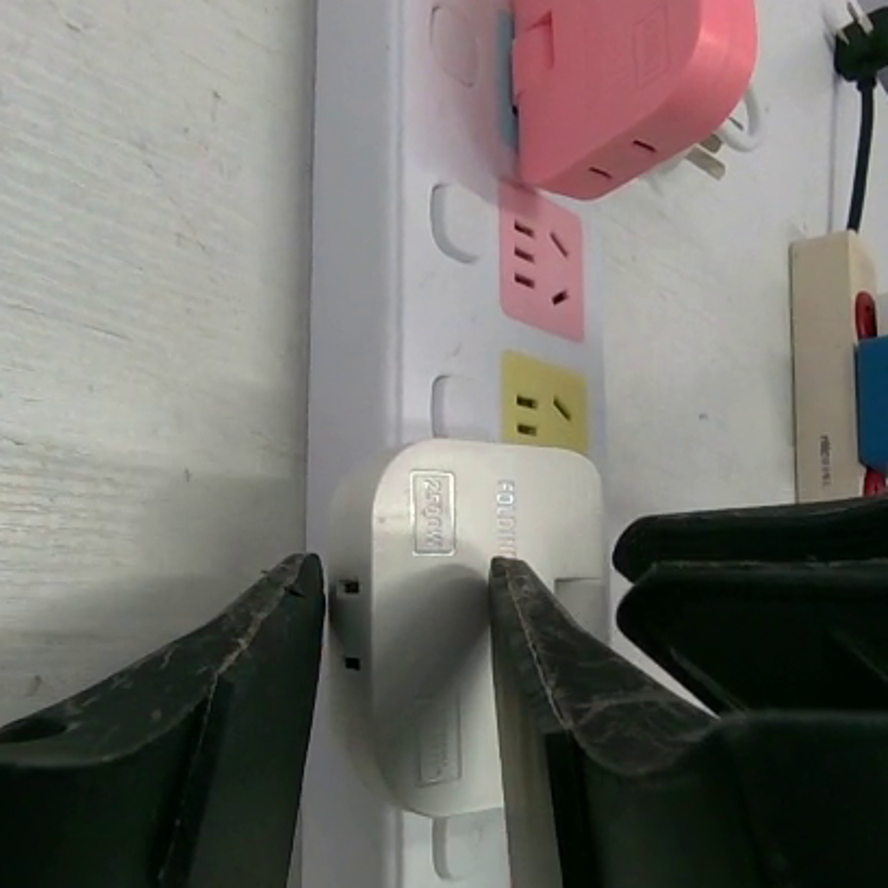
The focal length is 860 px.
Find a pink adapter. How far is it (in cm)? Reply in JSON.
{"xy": [635, 48], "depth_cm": 16.6}
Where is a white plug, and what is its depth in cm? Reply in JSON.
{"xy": [441, 506], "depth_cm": 15.0}
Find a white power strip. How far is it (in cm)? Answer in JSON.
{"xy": [437, 331], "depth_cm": 17.3}
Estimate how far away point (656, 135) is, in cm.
17.1
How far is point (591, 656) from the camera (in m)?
0.10
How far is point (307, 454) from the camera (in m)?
0.19
